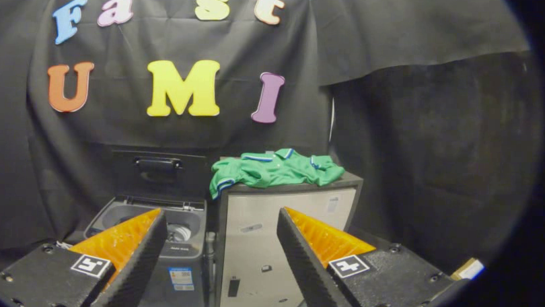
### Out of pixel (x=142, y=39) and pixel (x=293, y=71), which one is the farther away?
pixel (x=293, y=71)

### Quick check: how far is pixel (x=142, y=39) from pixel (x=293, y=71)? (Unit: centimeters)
83.6

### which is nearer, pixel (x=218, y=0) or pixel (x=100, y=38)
pixel (x=100, y=38)

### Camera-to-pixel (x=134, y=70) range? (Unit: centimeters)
82.7

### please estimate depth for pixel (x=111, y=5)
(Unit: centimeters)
64.9

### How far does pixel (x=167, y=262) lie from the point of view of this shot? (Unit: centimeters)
46.5

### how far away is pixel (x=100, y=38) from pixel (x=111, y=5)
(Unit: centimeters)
25.1

